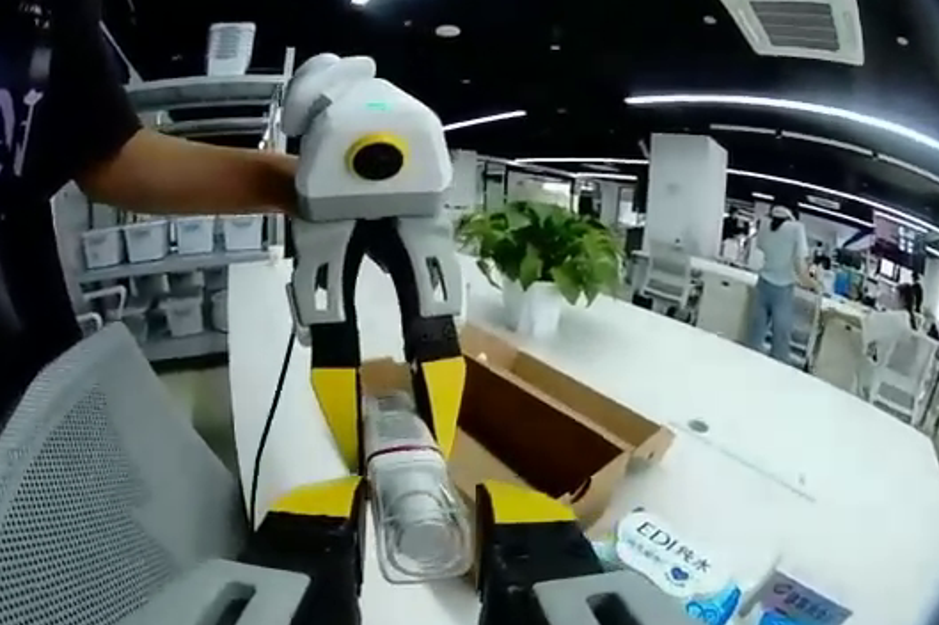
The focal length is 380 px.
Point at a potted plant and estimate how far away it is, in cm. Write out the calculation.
Position in the image: (552, 254)
Edge pixels: (517, 203), (576, 303)
Apparent size = √((576 − 517)² + (303 − 203)²) = 116 px
True size ≈ 24.1 cm
Depth = focal length × true size ÷ apparent size = 380 × 24.1 ÷ 116 = 78.9 cm
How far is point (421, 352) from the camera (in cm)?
17.0
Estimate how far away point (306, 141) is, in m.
0.160
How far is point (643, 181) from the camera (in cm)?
487.8
